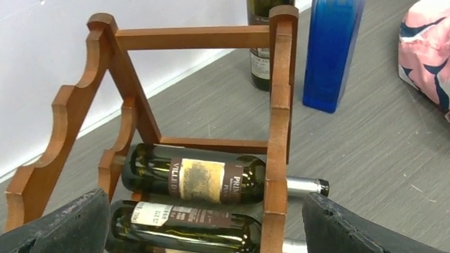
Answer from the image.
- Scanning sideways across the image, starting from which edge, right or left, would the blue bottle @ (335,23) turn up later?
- left
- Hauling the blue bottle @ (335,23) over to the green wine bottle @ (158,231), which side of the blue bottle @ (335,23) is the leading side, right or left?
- left
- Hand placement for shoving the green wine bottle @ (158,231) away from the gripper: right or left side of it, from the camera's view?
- right
